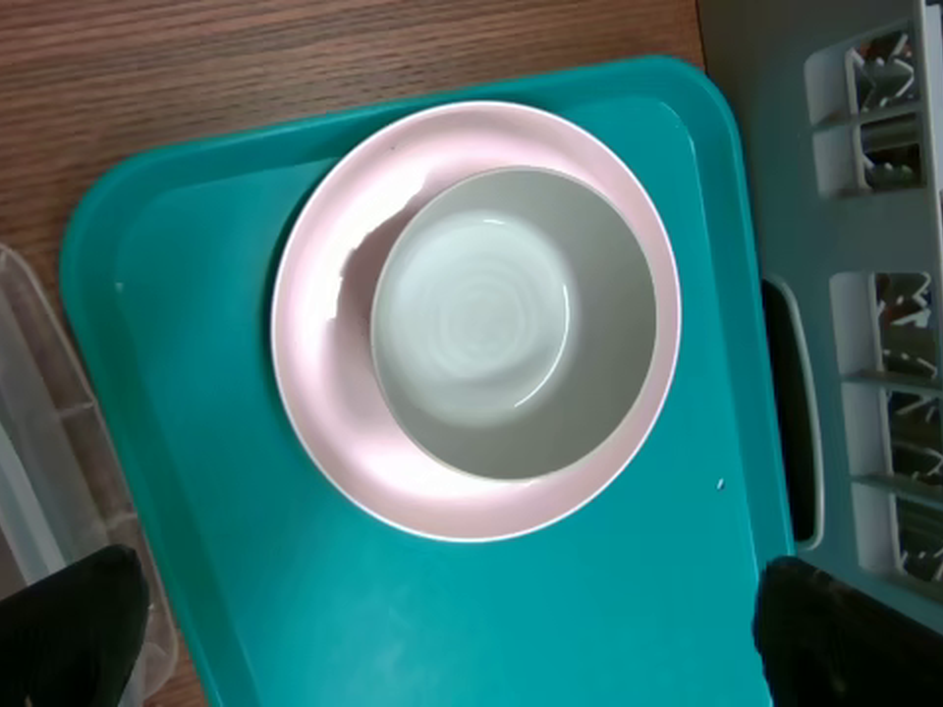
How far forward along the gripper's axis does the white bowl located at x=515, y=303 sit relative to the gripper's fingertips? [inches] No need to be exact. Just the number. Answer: 8
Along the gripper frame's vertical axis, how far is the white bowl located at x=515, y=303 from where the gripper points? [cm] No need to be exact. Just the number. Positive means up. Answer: -4
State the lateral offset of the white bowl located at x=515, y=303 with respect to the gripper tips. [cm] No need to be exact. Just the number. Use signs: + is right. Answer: 3
